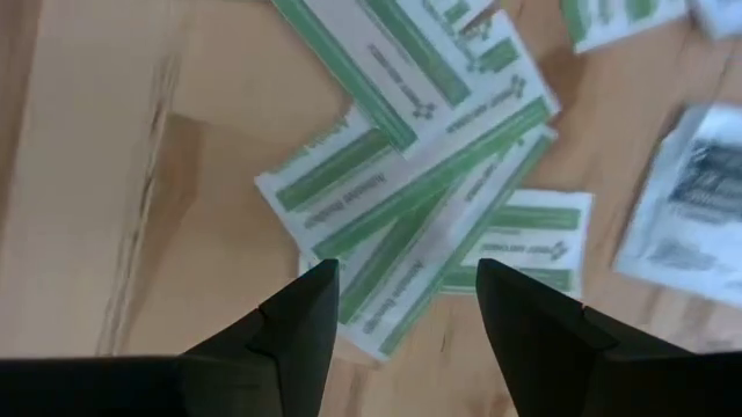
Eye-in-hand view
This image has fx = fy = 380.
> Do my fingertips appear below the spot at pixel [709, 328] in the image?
no
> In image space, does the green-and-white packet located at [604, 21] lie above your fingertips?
yes
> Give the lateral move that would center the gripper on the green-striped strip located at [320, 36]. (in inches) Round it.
left 1 in
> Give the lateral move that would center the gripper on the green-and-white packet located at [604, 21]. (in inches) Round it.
right 2 in
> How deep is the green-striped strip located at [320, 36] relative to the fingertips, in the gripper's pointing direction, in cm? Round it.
3 cm
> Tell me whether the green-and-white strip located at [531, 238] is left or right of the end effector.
right
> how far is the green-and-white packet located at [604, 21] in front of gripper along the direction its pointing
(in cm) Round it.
3 cm
